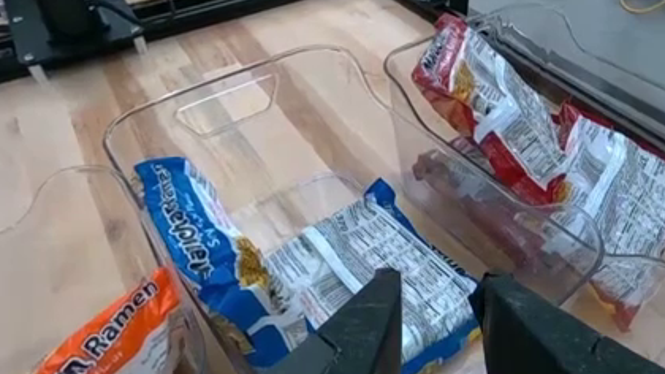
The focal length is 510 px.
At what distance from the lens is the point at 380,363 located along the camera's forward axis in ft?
0.232

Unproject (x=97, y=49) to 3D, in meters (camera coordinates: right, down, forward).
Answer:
(-0.246, -0.145, 0.578)

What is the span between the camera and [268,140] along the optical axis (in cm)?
47.0

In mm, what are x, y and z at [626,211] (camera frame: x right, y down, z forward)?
(183, 15, 296)

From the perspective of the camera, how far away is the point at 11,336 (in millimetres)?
347

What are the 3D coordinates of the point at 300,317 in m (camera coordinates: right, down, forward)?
(-0.015, 0.064, 0.252)

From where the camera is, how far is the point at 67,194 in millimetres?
445

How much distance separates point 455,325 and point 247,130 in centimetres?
28.9

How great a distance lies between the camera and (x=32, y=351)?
1.106 feet

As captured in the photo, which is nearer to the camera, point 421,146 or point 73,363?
point 73,363

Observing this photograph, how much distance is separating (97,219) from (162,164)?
0.537ft

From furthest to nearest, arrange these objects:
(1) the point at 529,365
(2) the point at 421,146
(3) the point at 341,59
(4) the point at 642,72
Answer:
(4) the point at 642,72, (3) the point at 341,59, (2) the point at 421,146, (1) the point at 529,365

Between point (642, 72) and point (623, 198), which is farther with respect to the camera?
point (642, 72)

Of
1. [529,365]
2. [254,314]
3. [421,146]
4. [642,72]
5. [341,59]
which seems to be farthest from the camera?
[642,72]

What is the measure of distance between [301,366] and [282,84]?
0.490 m

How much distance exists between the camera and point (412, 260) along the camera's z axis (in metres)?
0.302

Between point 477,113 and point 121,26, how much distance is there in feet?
1.527

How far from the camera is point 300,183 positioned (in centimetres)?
42.5

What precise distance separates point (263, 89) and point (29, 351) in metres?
0.305

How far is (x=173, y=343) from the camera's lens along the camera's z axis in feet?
0.913

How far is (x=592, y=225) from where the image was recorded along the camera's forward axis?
0.272m

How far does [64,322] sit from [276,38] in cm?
38.4

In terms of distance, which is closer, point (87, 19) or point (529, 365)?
point (529, 365)
